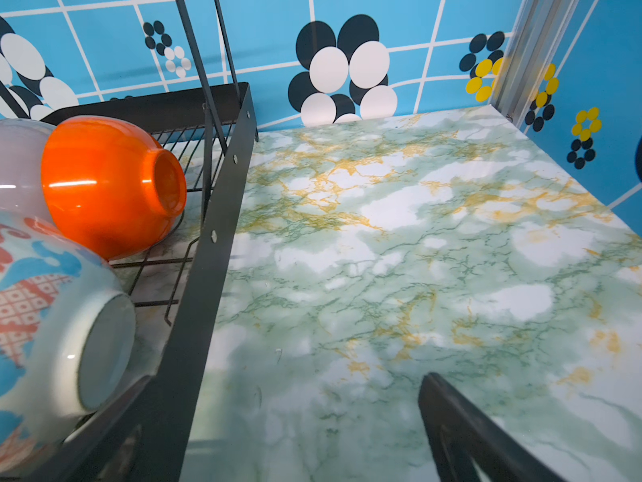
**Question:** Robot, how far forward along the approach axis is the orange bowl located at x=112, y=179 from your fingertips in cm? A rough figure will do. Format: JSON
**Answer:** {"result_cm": 11}

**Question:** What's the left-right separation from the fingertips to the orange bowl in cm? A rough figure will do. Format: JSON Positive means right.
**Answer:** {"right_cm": -12}

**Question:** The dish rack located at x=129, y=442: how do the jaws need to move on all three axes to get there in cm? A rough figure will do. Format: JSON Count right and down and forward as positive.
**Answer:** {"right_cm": -5, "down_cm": 1, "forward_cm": -1}

